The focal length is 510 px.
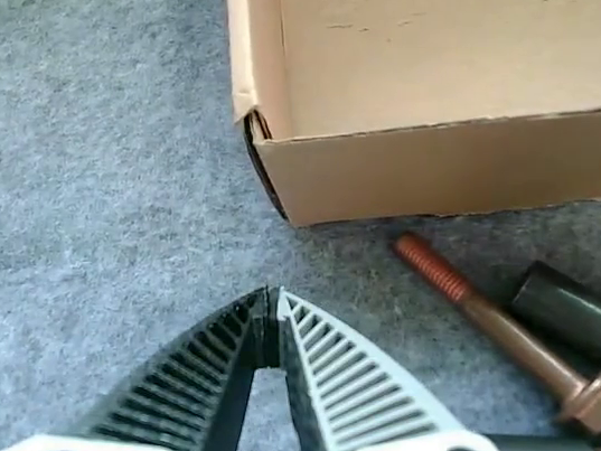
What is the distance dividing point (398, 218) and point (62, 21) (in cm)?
16.0

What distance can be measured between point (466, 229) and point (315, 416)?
0.296ft

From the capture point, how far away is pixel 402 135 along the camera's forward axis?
108mm

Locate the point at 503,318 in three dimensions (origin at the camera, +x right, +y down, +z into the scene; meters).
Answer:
(0.055, 0.025, 0.141)

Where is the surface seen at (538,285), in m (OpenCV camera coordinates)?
(0.064, 0.016, 0.138)

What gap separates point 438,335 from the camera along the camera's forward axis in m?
0.151

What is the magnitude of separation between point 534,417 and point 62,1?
0.231m

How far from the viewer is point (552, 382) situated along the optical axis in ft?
0.436

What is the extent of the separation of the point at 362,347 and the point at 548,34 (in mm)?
135

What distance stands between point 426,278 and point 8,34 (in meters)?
0.195

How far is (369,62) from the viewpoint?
0.584ft

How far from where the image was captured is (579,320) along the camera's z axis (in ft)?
0.443

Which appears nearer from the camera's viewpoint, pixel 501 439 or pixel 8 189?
pixel 501 439

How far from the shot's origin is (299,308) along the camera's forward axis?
0.390 feet

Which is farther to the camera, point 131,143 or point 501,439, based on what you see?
point 131,143

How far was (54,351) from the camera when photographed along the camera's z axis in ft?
0.521

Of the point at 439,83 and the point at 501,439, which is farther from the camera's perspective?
the point at 439,83

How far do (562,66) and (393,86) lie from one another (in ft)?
0.181

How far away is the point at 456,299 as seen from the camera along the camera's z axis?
0.481 ft

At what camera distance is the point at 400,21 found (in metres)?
0.183

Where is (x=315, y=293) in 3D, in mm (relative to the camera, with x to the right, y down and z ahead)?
(5, 21, 158)
